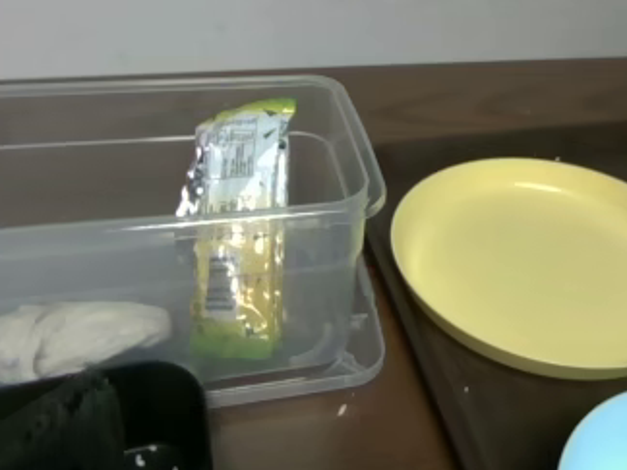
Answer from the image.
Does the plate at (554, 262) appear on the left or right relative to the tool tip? Right
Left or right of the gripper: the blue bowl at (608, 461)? Right
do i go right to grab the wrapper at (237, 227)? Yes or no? No
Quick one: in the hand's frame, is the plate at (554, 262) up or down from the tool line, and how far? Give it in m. Down by 0.136 metres
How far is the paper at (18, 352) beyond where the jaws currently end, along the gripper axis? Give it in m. 0.125 metres
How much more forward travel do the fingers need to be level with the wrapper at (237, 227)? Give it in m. 0.138 metres
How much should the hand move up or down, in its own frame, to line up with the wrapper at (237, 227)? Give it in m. Down by 0.050 metres
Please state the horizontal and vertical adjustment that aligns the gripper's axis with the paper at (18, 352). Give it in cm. Left by 14.6 centimetres and down by 10.1 centimetres
